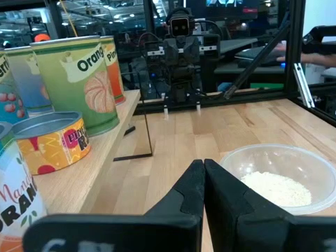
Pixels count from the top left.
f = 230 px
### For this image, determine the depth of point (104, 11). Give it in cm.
345.2

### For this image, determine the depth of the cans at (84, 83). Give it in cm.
22.9

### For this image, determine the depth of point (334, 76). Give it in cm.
111.0

